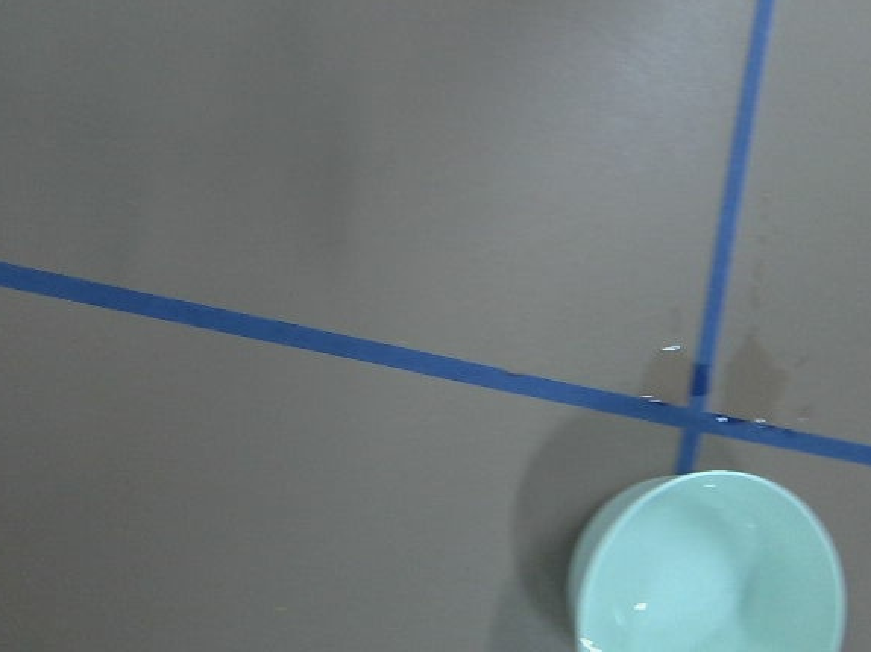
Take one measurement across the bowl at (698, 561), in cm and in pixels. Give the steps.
Actual span ≈ 11.3 cm
Edges: (572, 561), (838, 561)
Span in pixels = 838 − 572 = 266 px
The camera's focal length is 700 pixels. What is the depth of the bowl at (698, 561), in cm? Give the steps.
Depth = focal length × actual span ÷ span in pixels = 700 × 11.3 ÷ 266 = 29.7 cm
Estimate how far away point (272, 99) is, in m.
0.294
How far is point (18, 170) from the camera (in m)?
0.272
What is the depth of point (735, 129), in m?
0.339
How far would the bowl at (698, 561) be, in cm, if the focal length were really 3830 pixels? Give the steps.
Depth = focal length × actual span ÷ span in pixels = 3830 × 11.3 ÷ 266 = 162.7 cm
